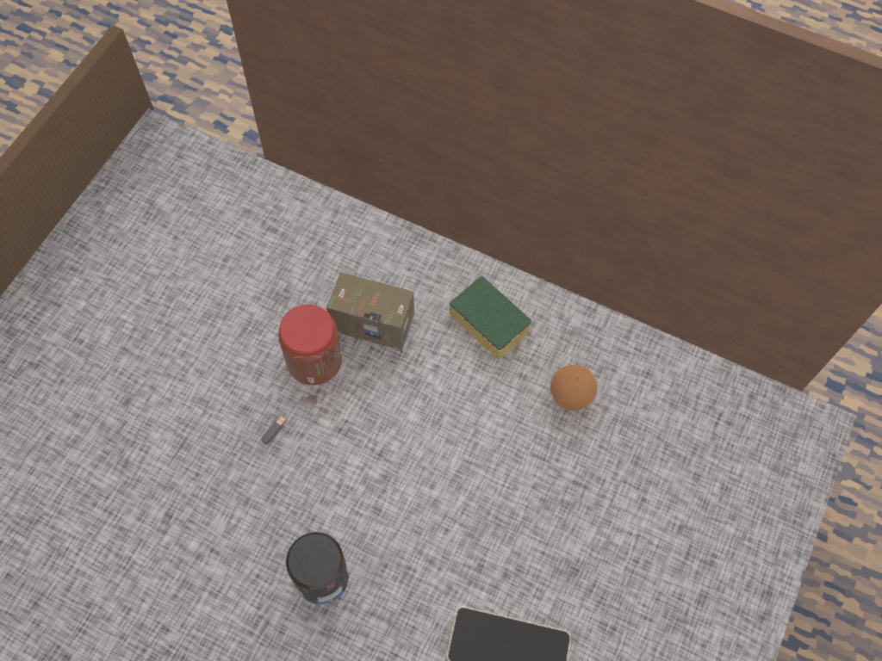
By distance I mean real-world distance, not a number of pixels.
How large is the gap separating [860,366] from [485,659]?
4.669 feet

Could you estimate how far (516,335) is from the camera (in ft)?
4.877

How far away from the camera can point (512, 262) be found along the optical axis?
84.91 inches

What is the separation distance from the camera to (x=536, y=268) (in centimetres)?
213.2

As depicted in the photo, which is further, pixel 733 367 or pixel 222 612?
pixel 733 367

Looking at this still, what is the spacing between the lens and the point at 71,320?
60.12 inches

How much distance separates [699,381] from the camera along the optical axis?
4.922 ft

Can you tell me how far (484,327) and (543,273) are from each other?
2.207 ft

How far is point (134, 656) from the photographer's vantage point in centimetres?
131.3

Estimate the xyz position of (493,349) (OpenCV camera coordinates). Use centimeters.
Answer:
(8.0, 2.8, 149.1)

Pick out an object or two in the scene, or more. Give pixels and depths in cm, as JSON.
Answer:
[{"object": "can", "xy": [317, 567], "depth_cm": 125.9}, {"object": "sponge", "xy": [489, 317], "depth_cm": 149.8}]

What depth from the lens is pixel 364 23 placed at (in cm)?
170.4

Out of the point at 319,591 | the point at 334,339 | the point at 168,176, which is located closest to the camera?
the point at 319,591

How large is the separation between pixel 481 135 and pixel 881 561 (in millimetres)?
1263

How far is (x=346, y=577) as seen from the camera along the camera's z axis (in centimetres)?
132.9

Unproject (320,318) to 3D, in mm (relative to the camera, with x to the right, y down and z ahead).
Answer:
(-171, -17, 1406)

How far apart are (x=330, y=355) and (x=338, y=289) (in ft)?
0.357

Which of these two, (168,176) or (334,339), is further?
(168,176)
